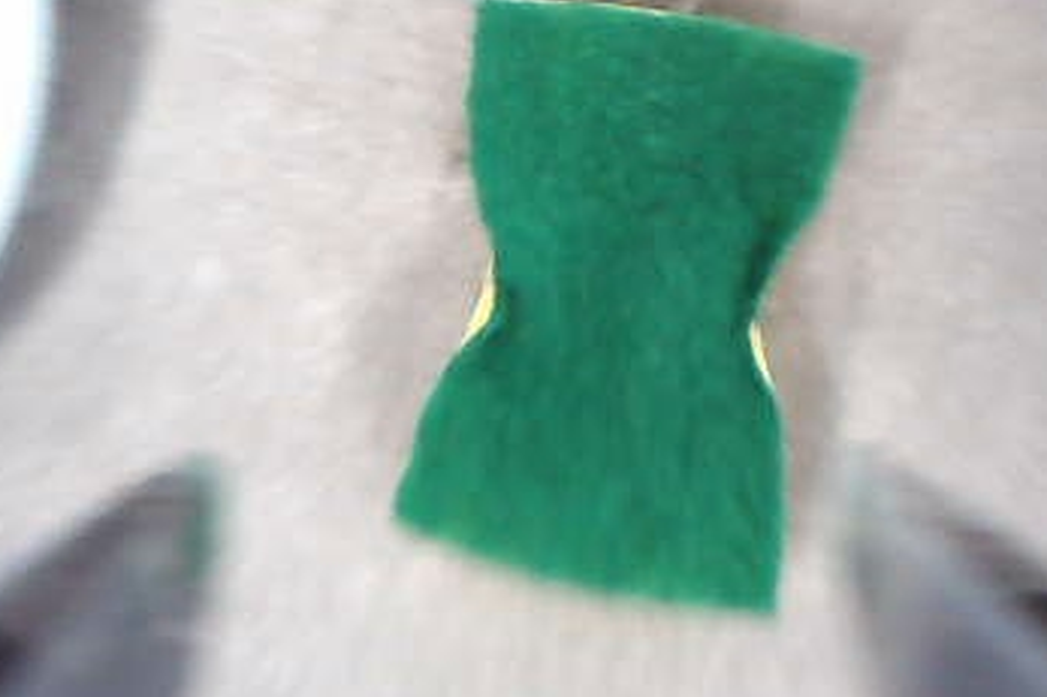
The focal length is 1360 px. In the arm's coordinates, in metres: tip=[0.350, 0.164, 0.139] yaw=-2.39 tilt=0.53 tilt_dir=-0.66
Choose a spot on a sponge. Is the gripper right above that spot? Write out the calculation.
Sponge: at (526, 514)
Going straight down, the gripper lands at: (577, 464)
Offset right in the image ≈ -0.009 m
Offset up in the image ≈ -0.008 m
Image right, in the arm's axes = (cos(yaw), sin(yaw)) = (cos(-2.39), sin(-2.39)) = (-0.731, -0.683)
Image up, in the arm's axes = (-sin(yaw), cos(yaw)) = (0.683, -0.731)
Move = offset right × image right + offset up × image up = -0.009 × (-0.731, -0.683) + (-0.008) × (0.683, -0.731) = (0.001, 0.012) m
New position = tip + move = (0.350, 0.164) + (0.001, 0.012) = (0.351, 0.176) m
Distance to move = √(0.001² + 0.012²) = 0.012 m
Lined up (within 0.02 m)? 0.012 < 0.02, so yes
